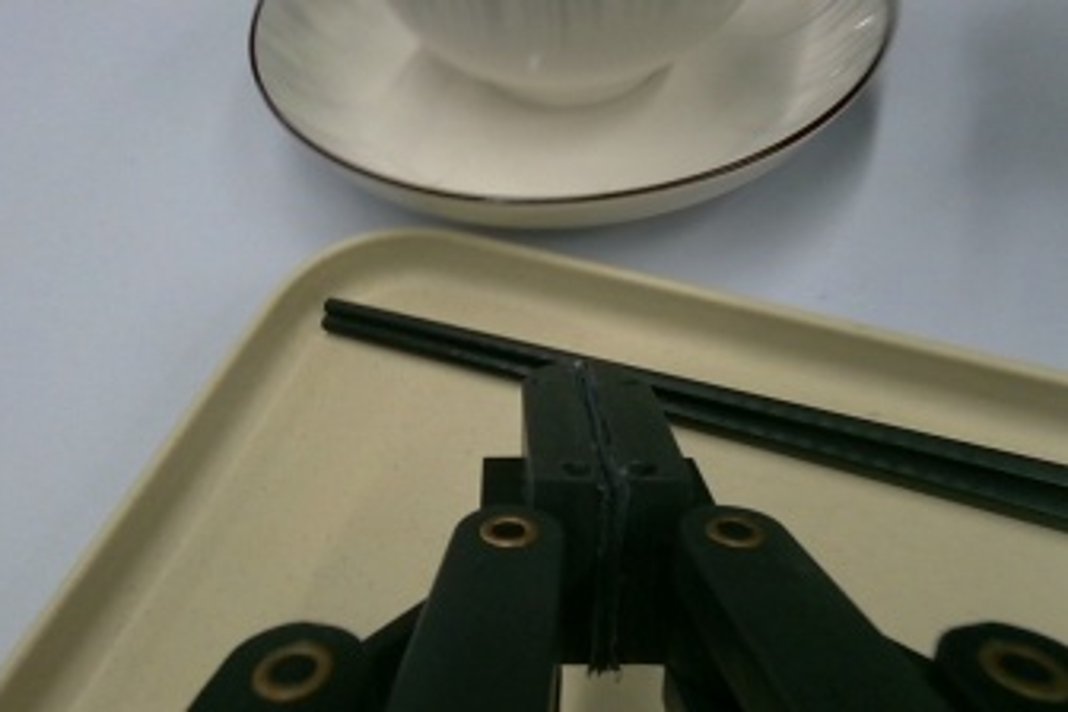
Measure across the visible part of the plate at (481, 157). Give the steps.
Physical size ≈ 13.1 cm
Opposite edges: (278, 114), (834, 114)
Apparent size = 834 − 278 = 556 px
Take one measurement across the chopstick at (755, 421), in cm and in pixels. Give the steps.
Physical size ≈ 1.1 cm
Opposite edges: (750, 443), (762, 394)
Apparent size = √((762 − 750)² + (443 − 394)²) = 50 px
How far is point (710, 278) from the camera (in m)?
0.168
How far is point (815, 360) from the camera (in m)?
0.149
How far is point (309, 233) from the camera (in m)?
0.187
